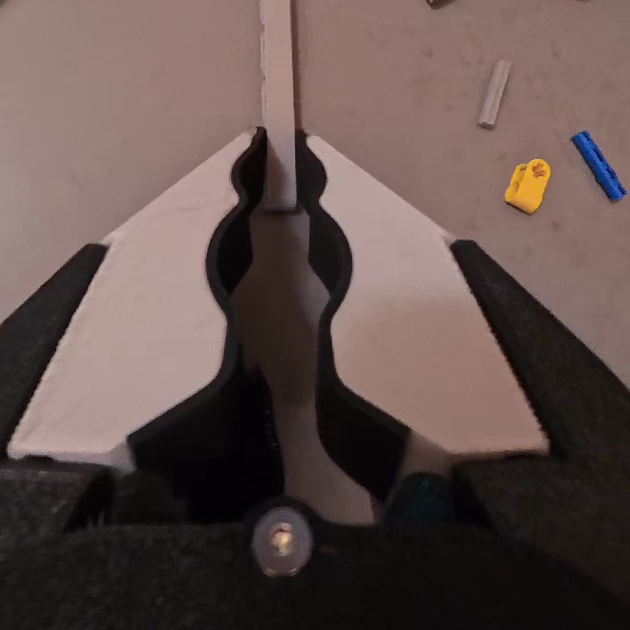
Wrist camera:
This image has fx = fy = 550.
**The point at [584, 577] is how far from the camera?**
Roughly 5.8 centimetres from the viewpoint.

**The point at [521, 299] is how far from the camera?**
Roughly 8.7 centimetres from the viewpoint.

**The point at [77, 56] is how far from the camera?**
Roughly 13.3 centimetres from the viewpoint.

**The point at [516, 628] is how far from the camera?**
Roughly 5.5 centimetres from the viewpoint.

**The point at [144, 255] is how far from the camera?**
Roughly 9.0 centimetres from the viewpoint.

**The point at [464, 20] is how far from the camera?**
Roughly 16.3 centimetres from the viewpoint.

